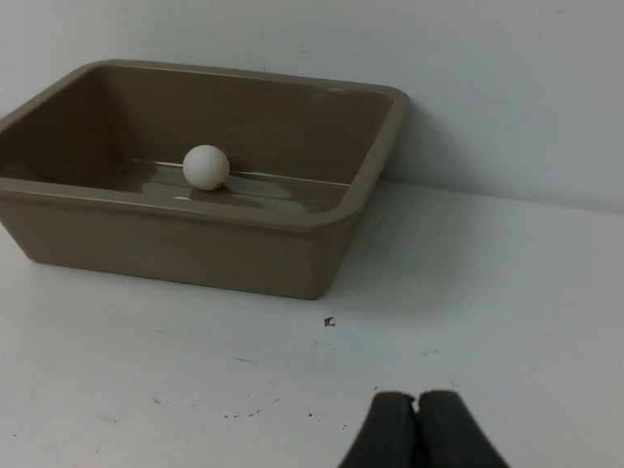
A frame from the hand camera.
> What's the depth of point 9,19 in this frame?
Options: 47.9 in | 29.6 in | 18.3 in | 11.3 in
29.6 in
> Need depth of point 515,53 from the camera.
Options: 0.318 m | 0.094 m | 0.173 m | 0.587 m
0.587 m
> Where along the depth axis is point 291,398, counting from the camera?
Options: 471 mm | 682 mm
471 mm
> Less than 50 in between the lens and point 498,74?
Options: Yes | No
Yes
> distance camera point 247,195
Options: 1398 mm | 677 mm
677 mm
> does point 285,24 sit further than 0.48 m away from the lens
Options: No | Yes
Yes
